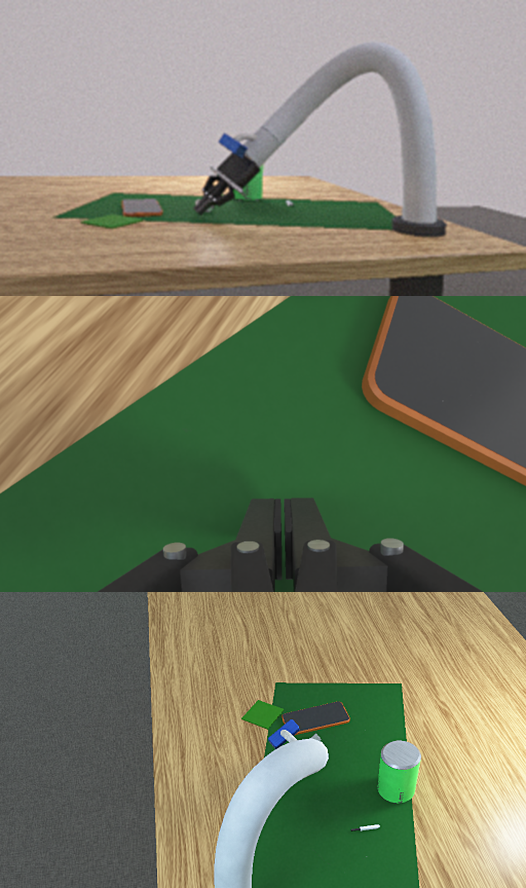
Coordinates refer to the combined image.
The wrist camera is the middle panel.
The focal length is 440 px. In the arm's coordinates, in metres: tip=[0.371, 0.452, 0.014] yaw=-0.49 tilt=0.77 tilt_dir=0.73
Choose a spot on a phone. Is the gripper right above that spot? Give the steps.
Phone: pixel (504, 407)
Spot straight below the gripper: (275, 527)
Gap right in the image ≈ 0.097 m
Gap up in the image ≈ 0.056 m
Image right, in the arm's axes = (cos(yaw), sin(yaw)) = (cos(-0.49), sin(-0.49)) = (0.882, -0.471)
Image up, in the arm's axes = (-sin(yaw), cos(yaw)) = (0.471, 0.882)
Move = gap right × image right + gap up × image up = 0.097 × (0.882, -0.471) + 0.056 × (0.471, 0.882) = (0.112, 0.004) m
Goal = tip + move = (0.371, 0.452) + (0.112, 0.004) = (0.483, 0.456) m
Length of the move = √(0.112² + 0.004²) = 0.112 m
Lined up (within 0.02 m)? 0.112 ≥ 0.02, so no
